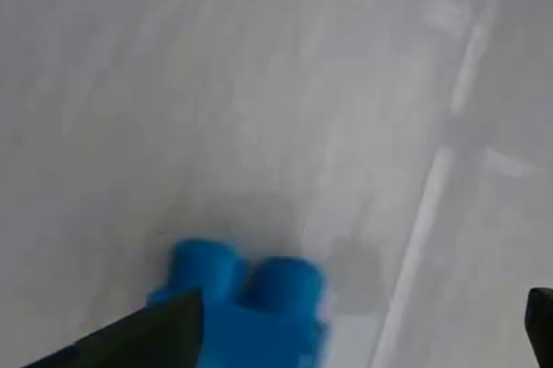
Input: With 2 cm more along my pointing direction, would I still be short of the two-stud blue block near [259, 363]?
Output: yep
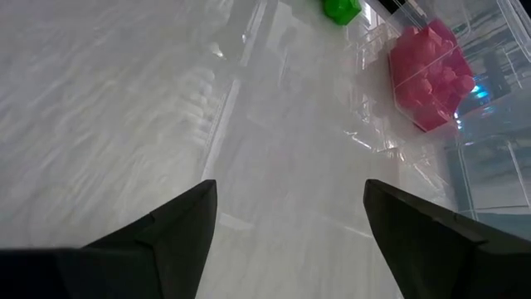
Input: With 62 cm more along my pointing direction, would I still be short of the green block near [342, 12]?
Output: nope
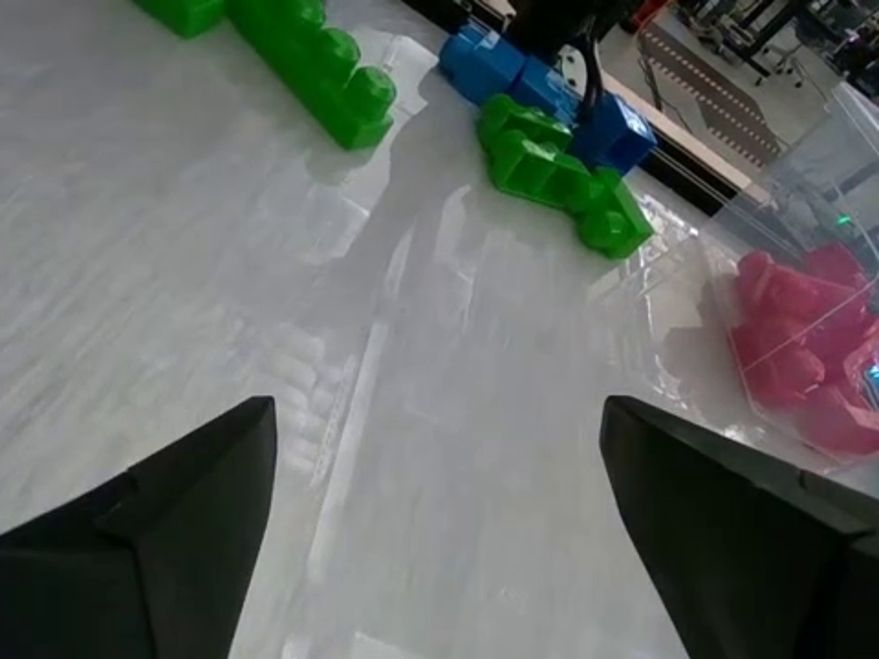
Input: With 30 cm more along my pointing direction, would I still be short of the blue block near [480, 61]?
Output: yep
